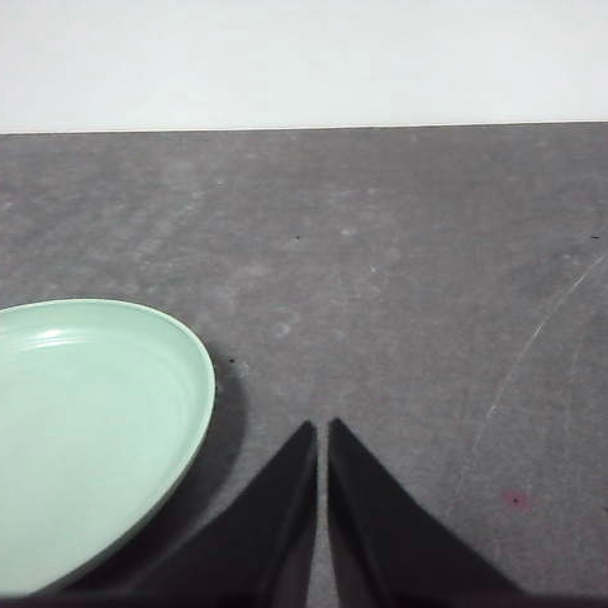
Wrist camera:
The separation between the fingertips and the green plate at pixel <60, 414> measures 22.9 cm.
